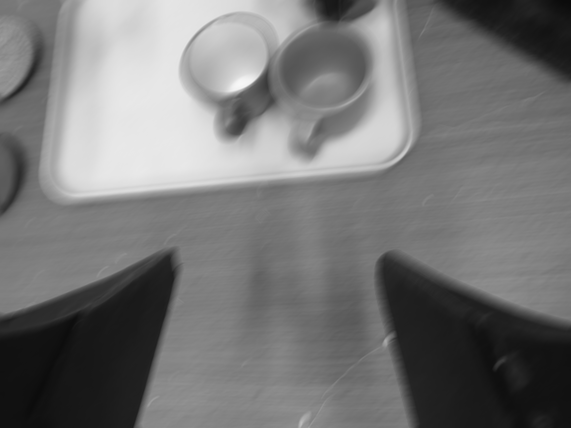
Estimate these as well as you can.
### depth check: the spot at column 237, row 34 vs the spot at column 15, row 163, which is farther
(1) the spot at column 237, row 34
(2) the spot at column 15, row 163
(2)

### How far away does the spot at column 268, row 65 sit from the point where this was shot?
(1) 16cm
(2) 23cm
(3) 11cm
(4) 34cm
(2)

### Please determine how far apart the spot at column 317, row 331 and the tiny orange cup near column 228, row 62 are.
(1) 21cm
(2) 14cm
(1)

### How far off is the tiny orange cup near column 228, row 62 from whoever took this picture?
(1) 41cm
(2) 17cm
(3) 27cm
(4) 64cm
(3)

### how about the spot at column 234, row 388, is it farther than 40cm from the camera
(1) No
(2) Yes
(1)

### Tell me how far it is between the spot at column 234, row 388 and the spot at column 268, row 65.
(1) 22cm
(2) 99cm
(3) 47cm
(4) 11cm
(1)

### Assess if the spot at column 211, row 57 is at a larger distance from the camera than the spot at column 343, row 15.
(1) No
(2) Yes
(2)

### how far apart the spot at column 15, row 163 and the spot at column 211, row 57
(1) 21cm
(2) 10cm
(1)

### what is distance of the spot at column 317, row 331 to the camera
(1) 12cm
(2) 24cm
(2)

